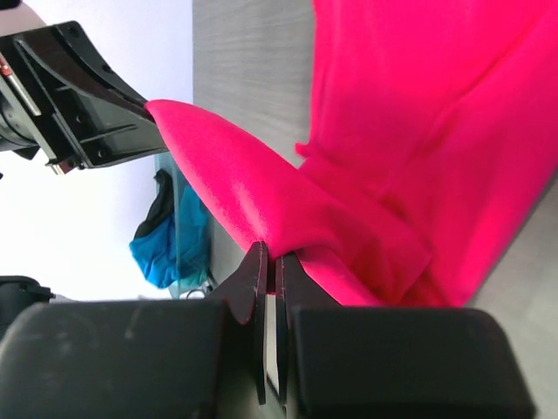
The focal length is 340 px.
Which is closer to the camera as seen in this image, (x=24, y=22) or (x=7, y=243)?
(x=24, y=22)

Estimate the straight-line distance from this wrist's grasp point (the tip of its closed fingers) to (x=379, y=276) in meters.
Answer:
0.092

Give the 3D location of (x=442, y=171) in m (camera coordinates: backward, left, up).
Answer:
(-0.213, -0.101, 0.024)

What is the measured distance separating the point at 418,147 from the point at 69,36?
0.262m

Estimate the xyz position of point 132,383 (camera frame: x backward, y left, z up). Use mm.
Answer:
(-30, 13, -15)

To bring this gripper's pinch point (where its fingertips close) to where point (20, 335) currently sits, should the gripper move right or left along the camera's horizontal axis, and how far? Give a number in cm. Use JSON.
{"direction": "left", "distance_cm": 2.3}

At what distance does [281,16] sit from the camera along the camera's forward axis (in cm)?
38.2

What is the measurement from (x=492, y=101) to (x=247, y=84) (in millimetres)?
365

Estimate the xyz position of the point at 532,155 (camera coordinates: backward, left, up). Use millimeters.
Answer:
(-167, -125, 26)

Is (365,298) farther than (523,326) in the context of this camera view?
No

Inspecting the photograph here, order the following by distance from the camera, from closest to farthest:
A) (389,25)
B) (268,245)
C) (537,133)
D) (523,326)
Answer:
1. (268,245)
2. (537,133)
3. (523,326)
4. (389,25)

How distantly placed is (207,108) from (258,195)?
1.841 feet

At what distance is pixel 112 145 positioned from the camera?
10.67 inches

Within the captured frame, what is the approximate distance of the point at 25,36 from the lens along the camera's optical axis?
223 millimetres

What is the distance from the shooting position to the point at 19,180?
2.354 feet

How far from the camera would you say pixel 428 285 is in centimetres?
22.8

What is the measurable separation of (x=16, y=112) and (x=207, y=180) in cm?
19.6

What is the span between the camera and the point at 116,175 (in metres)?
0.800

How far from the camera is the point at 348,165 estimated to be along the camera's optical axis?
0.296 m

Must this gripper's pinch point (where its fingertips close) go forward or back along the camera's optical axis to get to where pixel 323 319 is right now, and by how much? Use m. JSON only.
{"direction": "back", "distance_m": 0.116}

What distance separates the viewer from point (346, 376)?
0.100ft

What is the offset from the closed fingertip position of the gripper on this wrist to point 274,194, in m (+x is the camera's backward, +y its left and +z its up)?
(-0.005, 0.000, 0.025)

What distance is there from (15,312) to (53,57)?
0.375 metres

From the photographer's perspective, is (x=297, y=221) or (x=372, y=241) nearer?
(x=297, y=221)

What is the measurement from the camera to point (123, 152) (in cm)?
27.3

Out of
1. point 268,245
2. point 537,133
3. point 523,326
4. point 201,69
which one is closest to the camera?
point 268,245

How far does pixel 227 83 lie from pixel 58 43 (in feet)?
1.079
